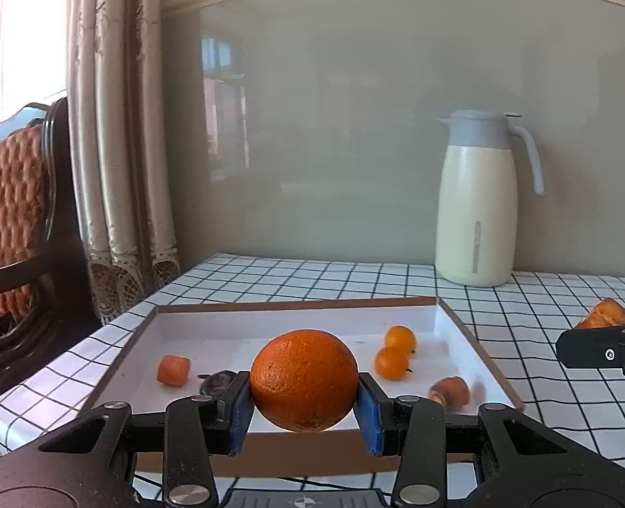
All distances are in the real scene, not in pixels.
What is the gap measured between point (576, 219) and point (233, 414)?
0.723 meters

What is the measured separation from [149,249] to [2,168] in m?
0.507

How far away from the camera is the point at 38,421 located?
10.97 inches

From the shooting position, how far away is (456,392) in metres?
0.291

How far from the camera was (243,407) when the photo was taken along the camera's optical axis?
11.5 cm

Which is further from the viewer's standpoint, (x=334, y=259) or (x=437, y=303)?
(x=334, y=259)

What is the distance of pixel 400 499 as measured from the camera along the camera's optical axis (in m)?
0.058

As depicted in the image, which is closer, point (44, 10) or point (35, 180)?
point (35, 180)

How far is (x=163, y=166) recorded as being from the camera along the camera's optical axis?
72.9 centimetres

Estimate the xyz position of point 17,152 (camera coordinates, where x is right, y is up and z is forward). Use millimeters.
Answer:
(-710, 265, 733)

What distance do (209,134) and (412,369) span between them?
606mm

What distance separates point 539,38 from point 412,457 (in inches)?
29.37

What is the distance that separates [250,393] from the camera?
12.7 cm

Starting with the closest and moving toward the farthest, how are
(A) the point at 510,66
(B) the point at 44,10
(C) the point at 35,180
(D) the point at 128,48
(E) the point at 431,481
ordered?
(E) the point at 431,481 < (A) the point at 510,66 < (D) the point at 128,48 < (C) the point at 35,180 < (B) the point at 44,10

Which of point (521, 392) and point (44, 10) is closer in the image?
point (521, 392)

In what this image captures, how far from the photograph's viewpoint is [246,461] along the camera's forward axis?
0.236 metres

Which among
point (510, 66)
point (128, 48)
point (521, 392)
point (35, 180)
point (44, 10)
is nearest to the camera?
point (521, 392)

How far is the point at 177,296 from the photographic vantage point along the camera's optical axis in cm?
58.0

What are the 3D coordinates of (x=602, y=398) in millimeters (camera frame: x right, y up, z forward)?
(285, -134, 287)

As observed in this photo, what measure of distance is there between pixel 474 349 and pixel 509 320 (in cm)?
17.4

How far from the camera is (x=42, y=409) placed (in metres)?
0.297

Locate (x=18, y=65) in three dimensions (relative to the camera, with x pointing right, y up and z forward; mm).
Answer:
(-1024, 695, 978)

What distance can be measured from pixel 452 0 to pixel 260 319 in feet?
2.064
